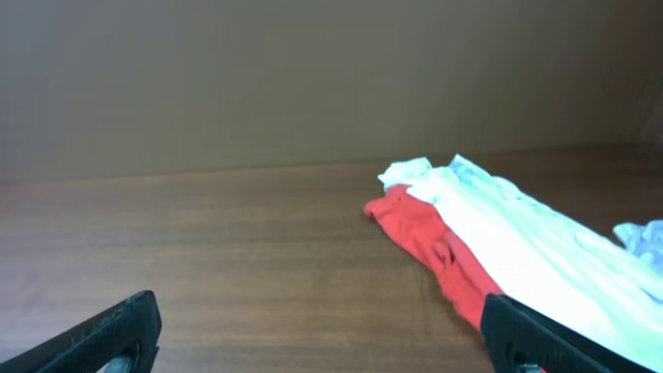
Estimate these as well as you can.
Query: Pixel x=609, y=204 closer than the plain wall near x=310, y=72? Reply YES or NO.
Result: YES
